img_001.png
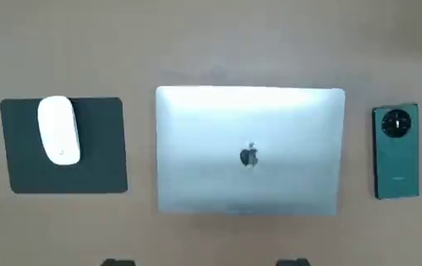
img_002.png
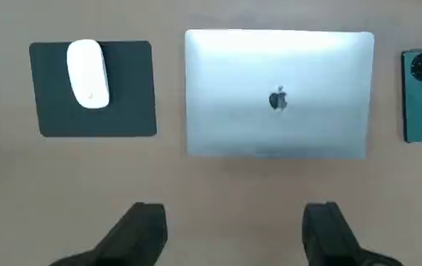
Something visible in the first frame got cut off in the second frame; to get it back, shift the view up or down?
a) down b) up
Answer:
b)
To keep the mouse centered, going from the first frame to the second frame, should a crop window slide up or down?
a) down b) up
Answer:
b)
